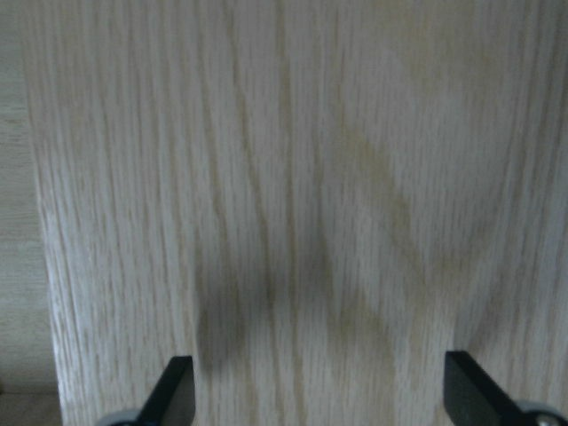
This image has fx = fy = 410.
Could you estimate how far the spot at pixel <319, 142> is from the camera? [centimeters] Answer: 15.4 cm
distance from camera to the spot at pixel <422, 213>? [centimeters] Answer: 15.9 cm
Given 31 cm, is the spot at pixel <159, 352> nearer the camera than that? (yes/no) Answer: yes
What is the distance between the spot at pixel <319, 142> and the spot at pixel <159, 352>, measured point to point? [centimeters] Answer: 10.6 cm
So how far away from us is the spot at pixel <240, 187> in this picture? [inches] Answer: 6.2 in
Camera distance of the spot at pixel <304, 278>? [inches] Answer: 6.4 in
